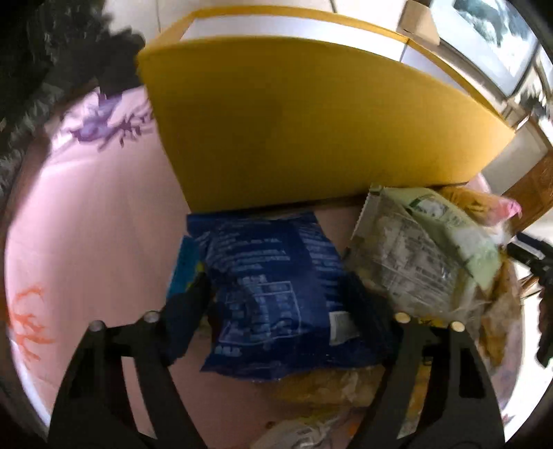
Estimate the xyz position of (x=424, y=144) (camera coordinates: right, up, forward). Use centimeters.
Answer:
(8.9, 4.5, 9.8)

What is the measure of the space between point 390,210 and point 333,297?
0.062 meters

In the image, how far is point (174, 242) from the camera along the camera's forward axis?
136mm

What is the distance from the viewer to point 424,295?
0.286 ft

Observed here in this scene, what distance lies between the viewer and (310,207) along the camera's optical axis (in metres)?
0.156

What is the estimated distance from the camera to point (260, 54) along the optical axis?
0.048m

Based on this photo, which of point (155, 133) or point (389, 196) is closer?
point (389, 196)

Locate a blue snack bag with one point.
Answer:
(277,297)

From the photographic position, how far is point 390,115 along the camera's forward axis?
0.076 meters

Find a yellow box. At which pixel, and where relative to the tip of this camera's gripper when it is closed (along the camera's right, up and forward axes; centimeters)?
[311, 117], offset (1.4, 7.4, -5.6)

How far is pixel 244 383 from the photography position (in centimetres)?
9.9

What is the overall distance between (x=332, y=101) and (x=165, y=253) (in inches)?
5.31

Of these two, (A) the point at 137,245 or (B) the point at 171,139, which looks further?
(A) the point at 137,245

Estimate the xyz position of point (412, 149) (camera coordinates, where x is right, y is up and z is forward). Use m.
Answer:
(0.081, 0.042, 0.101)

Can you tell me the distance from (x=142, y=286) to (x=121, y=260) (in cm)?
2.8

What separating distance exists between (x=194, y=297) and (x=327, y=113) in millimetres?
94

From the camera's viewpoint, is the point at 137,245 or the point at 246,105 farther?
the point at 137,245

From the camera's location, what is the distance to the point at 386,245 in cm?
10.6

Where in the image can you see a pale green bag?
[465,240]

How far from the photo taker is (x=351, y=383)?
0.096 meters
